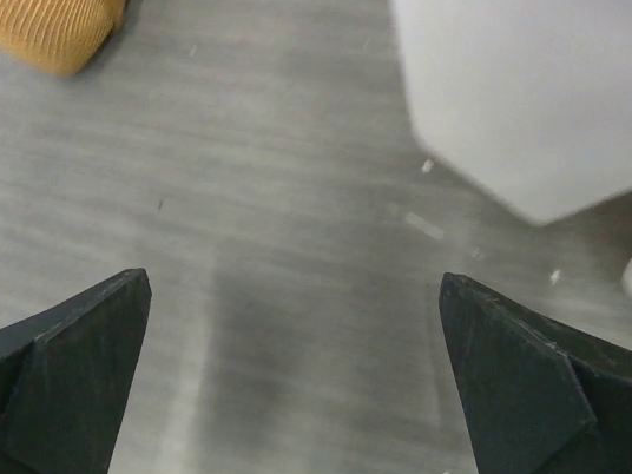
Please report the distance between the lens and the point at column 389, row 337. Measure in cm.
That's 17.0 centimetres.
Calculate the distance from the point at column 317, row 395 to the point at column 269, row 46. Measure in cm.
Roughly 13.3 centimetres.
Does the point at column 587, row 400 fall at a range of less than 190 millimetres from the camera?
yep
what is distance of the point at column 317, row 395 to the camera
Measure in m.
I'd estimate 0.170 metres.
